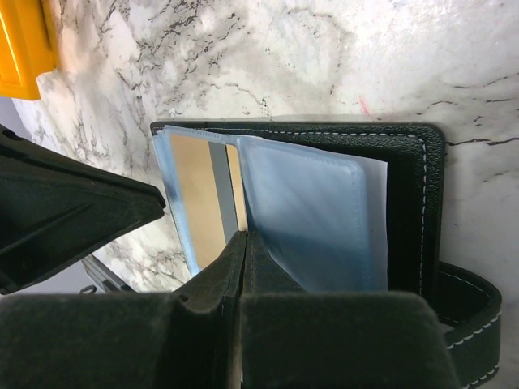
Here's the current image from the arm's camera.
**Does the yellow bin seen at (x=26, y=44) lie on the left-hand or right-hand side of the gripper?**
left

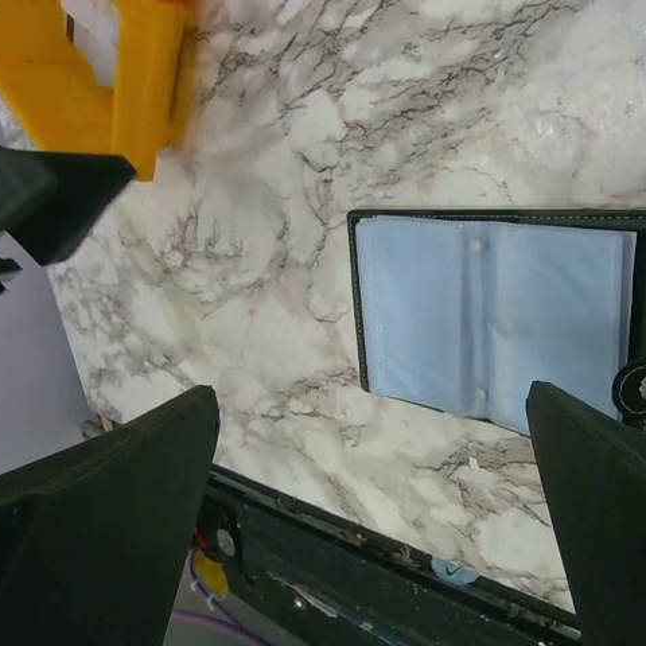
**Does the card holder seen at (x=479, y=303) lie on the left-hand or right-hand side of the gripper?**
right

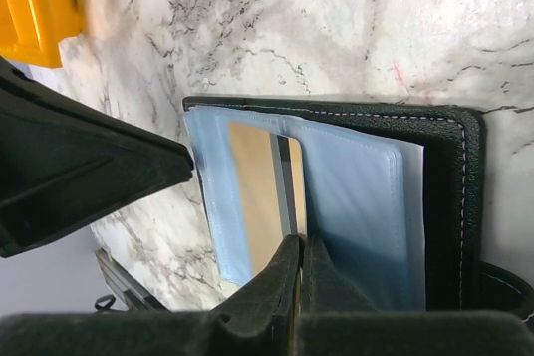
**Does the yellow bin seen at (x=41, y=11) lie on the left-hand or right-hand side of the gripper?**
left

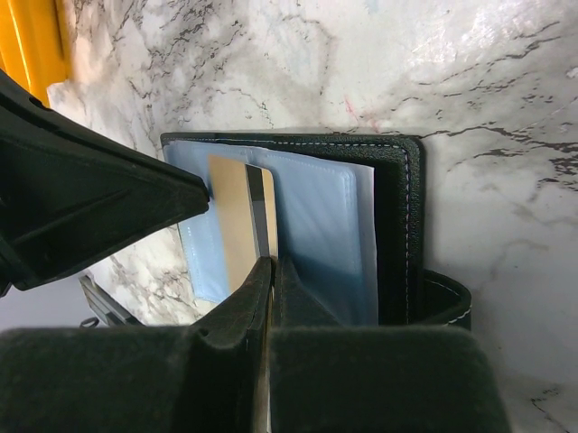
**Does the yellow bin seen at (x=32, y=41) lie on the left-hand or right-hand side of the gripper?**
left

